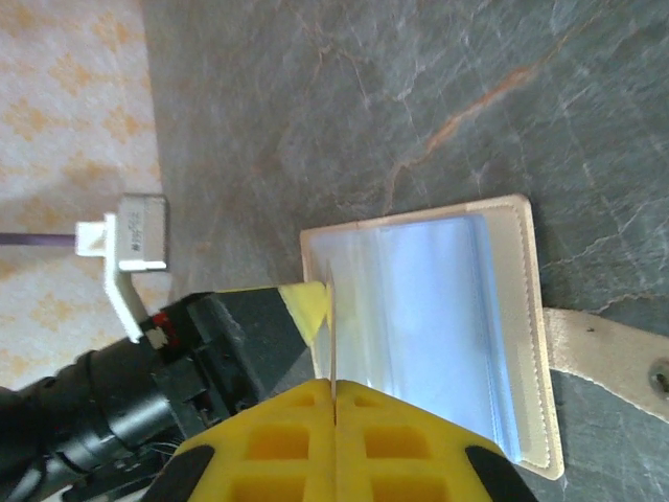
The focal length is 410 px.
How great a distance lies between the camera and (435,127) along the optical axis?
17.7cm

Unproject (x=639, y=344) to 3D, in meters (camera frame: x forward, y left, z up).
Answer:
(0.121, -0.090, -0.029)

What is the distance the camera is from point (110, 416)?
0.652 feet

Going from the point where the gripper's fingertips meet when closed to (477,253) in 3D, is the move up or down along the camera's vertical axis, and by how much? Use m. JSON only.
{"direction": "up", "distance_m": 0.033}

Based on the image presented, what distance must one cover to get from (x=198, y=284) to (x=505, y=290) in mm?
428

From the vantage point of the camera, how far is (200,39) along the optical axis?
403 mm

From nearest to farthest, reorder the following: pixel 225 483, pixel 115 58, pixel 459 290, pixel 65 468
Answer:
pixel 225 483, pixel 459 290, pixel 65 468, pixel 115 58

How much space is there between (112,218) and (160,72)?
1.353 ft

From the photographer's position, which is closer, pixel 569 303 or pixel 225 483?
pixel 225 483

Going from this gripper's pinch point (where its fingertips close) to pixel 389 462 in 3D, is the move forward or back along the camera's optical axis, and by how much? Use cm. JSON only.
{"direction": "back", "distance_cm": 3.3}

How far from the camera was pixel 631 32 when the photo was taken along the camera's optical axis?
0.378 feet

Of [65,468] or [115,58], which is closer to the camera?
[65,468]

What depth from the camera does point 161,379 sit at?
0.628 feet

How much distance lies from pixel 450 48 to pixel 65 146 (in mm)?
643

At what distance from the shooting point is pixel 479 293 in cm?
16.3

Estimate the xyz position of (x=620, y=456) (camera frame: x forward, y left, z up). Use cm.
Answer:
(13.1, -9.1, -6.8)

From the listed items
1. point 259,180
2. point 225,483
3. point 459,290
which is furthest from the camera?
point 259,180

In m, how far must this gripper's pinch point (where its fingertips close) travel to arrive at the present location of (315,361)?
0.193

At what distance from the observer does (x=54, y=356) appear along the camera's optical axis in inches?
24.34

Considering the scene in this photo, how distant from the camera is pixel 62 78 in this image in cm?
60.4

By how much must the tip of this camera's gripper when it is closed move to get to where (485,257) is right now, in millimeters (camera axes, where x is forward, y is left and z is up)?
(66, -57, 31)

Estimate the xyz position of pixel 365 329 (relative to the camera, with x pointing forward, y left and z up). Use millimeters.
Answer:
(226, -15, -45)

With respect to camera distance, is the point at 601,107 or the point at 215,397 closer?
the point at 601,107

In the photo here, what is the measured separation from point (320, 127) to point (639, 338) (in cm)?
19.2

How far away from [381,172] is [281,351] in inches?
4.14

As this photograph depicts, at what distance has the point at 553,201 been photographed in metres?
0.139

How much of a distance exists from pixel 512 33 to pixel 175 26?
447 mm
